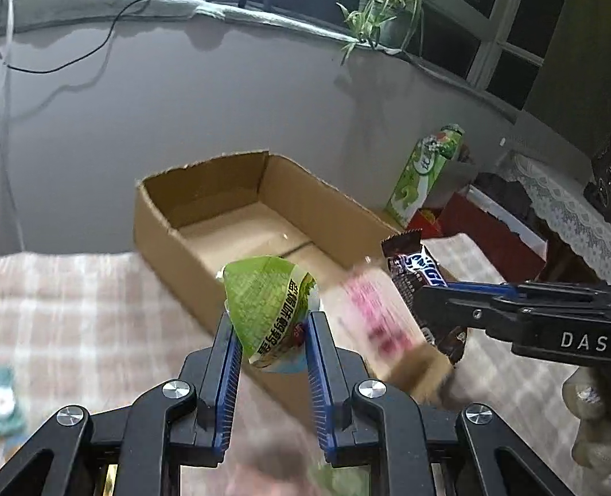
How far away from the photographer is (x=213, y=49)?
1.759 ft

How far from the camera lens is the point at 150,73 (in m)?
0.514

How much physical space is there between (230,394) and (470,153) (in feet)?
3.690

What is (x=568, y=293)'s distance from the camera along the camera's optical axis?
0.159 m

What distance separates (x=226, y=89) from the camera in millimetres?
600

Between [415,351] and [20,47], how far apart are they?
68.4cm

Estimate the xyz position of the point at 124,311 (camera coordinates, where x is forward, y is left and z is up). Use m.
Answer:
(0.231, 0.131, -0.048)

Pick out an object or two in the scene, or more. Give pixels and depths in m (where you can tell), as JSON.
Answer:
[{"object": "teal packet", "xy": [3, 401], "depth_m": 0.137}, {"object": "open cardboard box", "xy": [166, 217]}, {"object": "green-lidded jelly cup", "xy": [269, 309], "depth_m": 0.111}, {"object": "green carton", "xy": [424, 178], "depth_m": 0.917}]

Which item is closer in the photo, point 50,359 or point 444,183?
point 50,359

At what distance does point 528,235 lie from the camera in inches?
34.19

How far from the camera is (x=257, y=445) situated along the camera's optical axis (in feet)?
0.634

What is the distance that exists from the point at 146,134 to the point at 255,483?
1.972 ft

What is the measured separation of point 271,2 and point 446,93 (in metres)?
0.537

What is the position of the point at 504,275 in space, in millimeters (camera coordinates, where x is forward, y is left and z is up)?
(808, -514, -75)

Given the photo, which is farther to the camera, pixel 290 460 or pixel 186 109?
pixel 186 109

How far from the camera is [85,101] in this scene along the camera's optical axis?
48.7 cm

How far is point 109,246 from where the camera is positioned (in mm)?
696

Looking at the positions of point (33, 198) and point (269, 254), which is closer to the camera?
point (269, 254)
